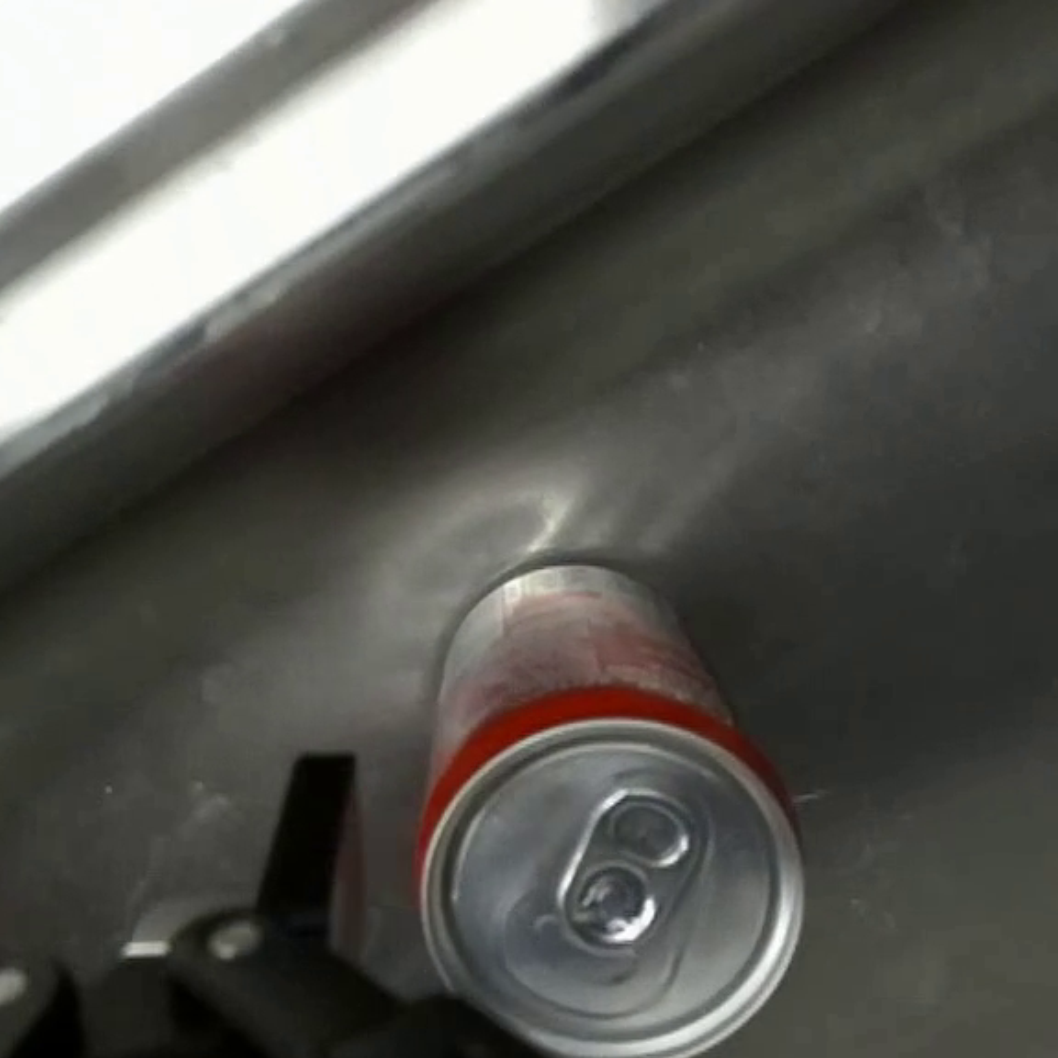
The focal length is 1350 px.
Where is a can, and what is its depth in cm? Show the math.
Pixel: (607, 847)
Endpoints: (423, 818), (792, 818)
Span in the image = 792 - 423 = 369 px
Physical span ≈ 5.4 cm
Depth = focal length · physical span / span in the image = 1350 · 5.4 / 369 = 19.8 cm
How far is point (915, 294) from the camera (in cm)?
27.0
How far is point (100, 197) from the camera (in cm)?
14.3
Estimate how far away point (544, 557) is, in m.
0.287
